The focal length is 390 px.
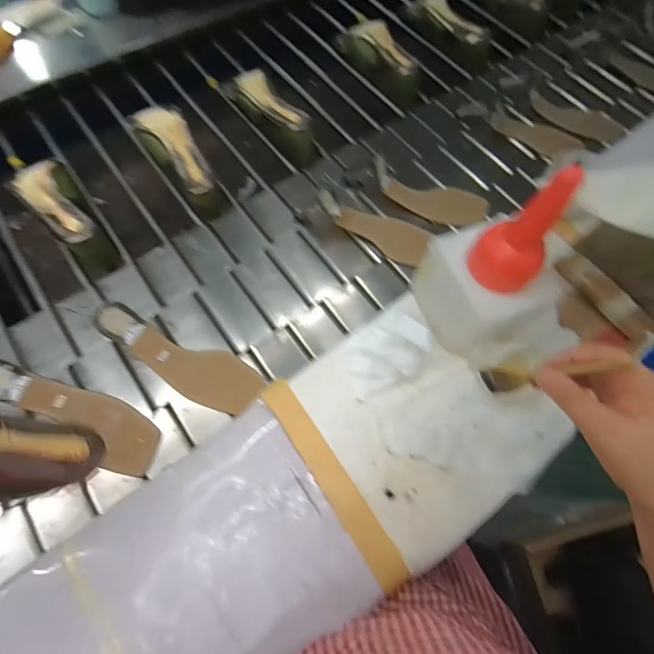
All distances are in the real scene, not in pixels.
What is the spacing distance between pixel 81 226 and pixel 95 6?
515 mm

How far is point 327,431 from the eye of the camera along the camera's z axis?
45.2cm

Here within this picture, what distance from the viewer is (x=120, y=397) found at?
512 millimetres

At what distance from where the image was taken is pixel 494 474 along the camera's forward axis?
1.433 ft

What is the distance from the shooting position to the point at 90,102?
0.76m

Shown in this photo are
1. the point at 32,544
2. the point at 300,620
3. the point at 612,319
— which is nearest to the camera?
the point at 300,620

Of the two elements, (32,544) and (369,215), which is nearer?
(32,544)

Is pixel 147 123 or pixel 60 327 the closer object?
pixel 60 327

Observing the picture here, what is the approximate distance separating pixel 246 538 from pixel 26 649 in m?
0.24

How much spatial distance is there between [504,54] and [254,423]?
0.88m

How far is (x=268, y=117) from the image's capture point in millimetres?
667

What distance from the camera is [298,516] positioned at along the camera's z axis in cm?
41.1

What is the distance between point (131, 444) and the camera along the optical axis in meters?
0.48

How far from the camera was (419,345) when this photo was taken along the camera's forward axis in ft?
1.49

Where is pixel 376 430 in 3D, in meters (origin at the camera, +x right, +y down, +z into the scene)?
(0.058, 0.121, 0.452)

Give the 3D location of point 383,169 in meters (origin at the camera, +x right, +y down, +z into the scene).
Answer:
(0.092, -0.255, 0.626)

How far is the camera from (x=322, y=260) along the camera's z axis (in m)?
0.61

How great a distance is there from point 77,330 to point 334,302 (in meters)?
0.37

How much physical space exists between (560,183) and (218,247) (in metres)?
0.46

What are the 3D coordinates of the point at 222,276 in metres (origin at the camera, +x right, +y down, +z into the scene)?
(-0.161, -0.078, 0.593)

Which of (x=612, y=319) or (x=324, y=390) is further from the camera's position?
(x=612, y=319)

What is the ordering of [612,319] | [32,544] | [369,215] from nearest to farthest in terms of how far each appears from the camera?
[32,544] < [612,319] < [369,215]

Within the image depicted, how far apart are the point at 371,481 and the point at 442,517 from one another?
85 millimetres
